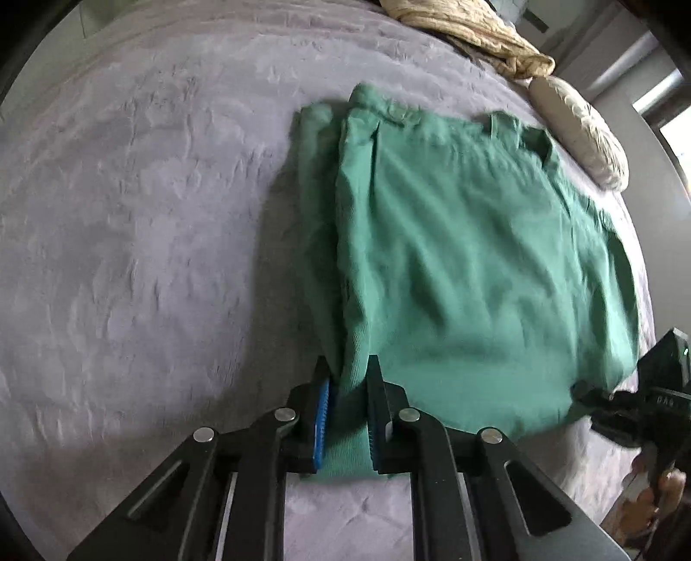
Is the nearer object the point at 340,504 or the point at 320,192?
the point at 340,504

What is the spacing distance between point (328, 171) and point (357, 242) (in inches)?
2.43

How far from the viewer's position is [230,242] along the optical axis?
0.474ft

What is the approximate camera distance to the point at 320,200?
157 millimetres

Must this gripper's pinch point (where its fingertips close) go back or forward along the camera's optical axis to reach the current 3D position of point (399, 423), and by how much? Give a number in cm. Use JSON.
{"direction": "back", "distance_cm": 5.8}

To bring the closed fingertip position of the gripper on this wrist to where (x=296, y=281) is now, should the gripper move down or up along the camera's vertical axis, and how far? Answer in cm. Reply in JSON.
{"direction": "up", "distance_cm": 4.1}

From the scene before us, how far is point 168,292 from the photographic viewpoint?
127 mm

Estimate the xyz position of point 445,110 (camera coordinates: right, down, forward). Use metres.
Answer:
(0.114, -0.213, 0.243)

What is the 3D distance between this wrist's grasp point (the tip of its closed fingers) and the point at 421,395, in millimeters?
51

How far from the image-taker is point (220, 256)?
5.55 inches

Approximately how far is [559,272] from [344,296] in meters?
0.211

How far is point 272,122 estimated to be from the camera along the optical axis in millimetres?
169

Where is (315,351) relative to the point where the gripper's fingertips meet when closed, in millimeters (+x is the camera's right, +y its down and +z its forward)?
(-18, -2, 14)

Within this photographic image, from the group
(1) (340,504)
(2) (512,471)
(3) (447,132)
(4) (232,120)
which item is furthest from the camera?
(3) (447,132)

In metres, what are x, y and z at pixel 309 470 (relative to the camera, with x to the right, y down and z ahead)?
(-0.011, 0.052, 0.065)

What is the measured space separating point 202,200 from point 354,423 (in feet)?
0.506

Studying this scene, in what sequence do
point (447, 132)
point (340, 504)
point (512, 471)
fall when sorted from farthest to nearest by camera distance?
point (447, 132)
point (340, 504)
point (512, 471)

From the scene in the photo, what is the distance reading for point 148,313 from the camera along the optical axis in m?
0.121

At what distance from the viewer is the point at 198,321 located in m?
0.130

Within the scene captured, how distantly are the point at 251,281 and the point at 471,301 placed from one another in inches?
5.37

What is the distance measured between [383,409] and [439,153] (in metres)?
0.204

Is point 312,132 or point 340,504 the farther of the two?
point 312,132

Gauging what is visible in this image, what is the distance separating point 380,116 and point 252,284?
171 mm

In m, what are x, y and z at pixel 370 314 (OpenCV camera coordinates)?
(0.012, 0.011, 0.137)

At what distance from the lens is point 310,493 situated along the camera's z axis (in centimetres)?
11.4

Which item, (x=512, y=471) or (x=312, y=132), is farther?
(x=312, y=132)

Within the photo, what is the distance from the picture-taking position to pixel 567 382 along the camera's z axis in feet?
0.539
